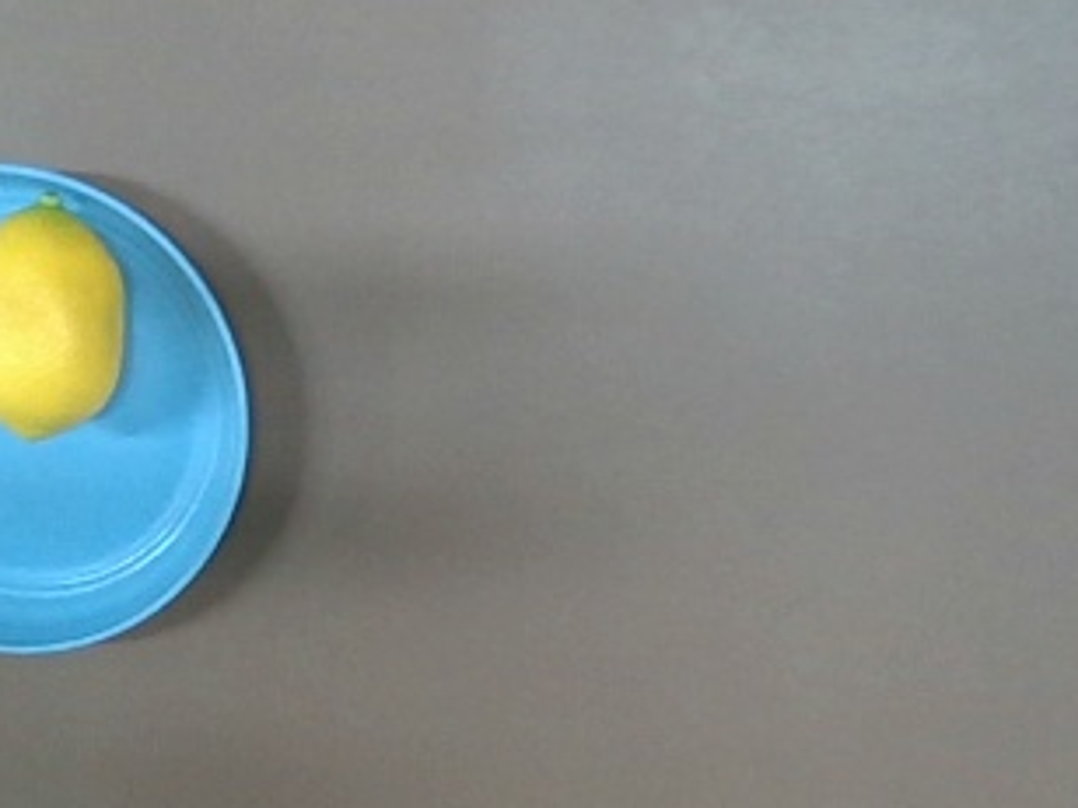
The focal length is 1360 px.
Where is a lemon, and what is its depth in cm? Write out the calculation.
Position in the image: (36, 334)
Endpoints: (38, 204), (38, 438)
Size in pixels = 438 - 204 = 234 px
Real size ~ 8.8 cm
Distance = focal length * real size / size in pixels = 1360 * 8.8 / 234 = 51.1 cm
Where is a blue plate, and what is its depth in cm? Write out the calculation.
Position in the image: (5, 543)
Endpoints: (5, 166), (5, 648)
Size in pixels = 648 - 166 = 482 px
Real size ~ 19.5 cm
Distance = focal length * real size / size in pixels = 1360 * 19.5 / 482 = 55.0 cm
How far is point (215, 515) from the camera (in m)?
0.54
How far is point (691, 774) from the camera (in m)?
0.57
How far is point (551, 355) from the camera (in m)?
0.55
